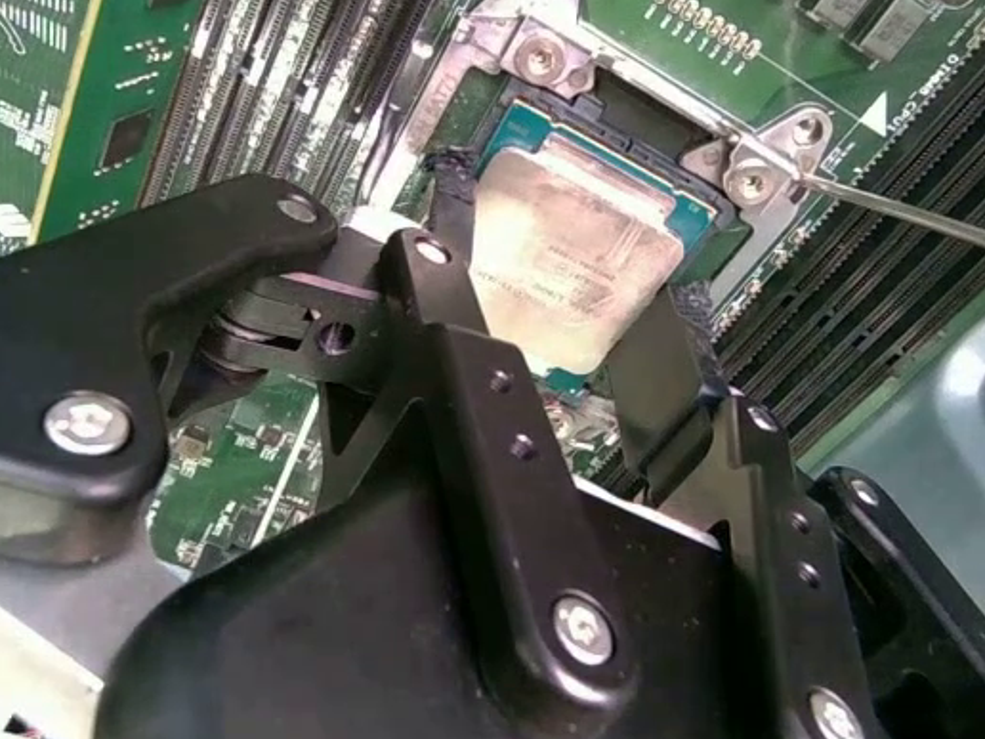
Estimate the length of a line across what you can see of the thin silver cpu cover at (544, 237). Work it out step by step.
True size ~ 4.1 cm
Endpoints: (479, 186), (638, 312)
Size in pixels = sqrt((638 - 479)**2 + (312 - 186)**2) = 203 px
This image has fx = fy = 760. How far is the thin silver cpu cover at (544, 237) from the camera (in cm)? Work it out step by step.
Depth = focal length * true size / size in pixels = 760 * 4.1 / 203 = 15.3 cm
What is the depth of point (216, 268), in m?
0.087
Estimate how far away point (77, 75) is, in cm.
10.6
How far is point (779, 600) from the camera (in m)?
0.078
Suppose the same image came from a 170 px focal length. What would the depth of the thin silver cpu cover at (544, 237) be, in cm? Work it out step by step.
Depth = focal length * true size / size in pixels = 170 * 4.1 / 203 = 3.4 cm
